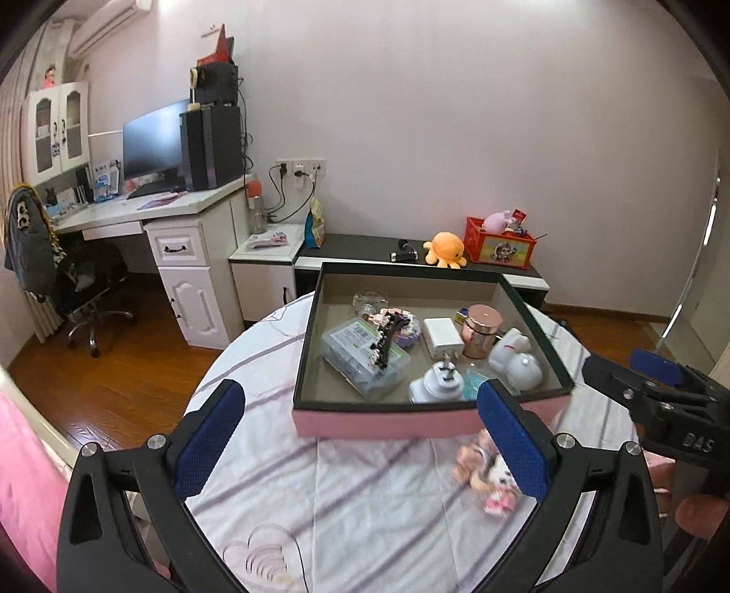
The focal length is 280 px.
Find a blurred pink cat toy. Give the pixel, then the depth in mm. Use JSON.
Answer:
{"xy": [486, 479], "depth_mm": 183}

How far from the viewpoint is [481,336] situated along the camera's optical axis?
308 mm

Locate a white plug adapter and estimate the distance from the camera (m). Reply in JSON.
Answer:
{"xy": [436, 386], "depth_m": 0.234}

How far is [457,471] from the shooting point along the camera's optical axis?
210 millimetres

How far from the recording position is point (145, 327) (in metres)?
1.32

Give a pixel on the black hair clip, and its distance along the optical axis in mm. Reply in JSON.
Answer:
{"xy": [386, 340], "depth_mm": 292}

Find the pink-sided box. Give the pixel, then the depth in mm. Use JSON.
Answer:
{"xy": [388, 422], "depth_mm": 222}

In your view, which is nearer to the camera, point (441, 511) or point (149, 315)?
point (441, 511)

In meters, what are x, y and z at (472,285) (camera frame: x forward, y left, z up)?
(0.416, -0.180, 0.023)

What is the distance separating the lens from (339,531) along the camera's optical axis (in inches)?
6.49

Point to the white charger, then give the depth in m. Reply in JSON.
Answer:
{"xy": [441, 335], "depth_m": 0.328}

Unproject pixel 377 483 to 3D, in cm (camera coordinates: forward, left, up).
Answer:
(20.3, -1.7, -15.6)

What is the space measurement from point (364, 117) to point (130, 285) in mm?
2008

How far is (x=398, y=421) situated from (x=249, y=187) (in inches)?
51.04

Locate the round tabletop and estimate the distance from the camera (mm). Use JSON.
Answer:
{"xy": [256, 456], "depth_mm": 213}

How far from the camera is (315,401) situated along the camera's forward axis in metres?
0.21

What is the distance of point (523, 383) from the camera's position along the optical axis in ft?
0.86

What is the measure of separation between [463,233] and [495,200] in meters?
0.25

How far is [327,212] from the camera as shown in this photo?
1387 mm

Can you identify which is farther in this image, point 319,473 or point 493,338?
point 493,338

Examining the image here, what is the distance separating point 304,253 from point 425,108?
895 mm

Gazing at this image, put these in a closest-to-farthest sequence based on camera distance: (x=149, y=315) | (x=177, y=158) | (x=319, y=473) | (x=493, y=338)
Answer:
(x=319, y=473), (x=493, y=338), (x=177, y=158), (x=149, y=315)

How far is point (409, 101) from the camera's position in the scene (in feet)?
3.43
